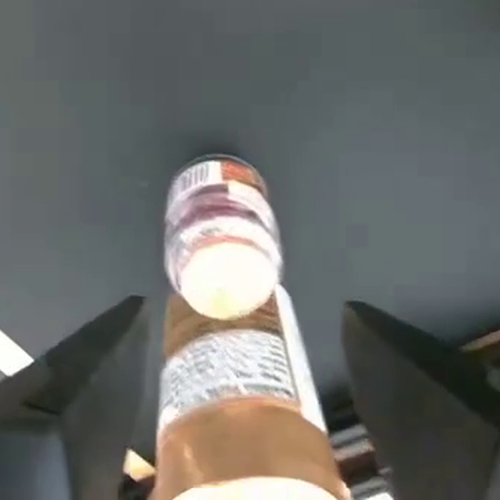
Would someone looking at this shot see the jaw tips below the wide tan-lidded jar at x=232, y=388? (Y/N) N.
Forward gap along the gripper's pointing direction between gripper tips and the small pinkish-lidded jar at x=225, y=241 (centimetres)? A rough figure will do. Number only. 5
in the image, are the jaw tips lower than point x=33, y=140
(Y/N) Y.
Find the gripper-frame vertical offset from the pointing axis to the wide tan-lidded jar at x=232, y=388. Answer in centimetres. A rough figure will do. down: 4
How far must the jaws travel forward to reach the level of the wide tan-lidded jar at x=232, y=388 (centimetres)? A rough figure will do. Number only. 2
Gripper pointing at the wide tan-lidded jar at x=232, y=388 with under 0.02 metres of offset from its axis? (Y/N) N.
